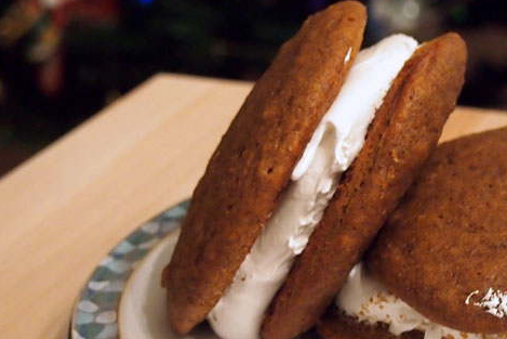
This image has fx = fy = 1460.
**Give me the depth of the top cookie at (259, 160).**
35.4 centimetres

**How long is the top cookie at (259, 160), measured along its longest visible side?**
9.2 centimetres

